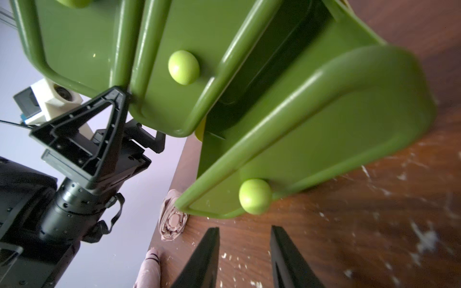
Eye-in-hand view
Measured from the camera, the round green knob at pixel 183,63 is 12 centimetres away.
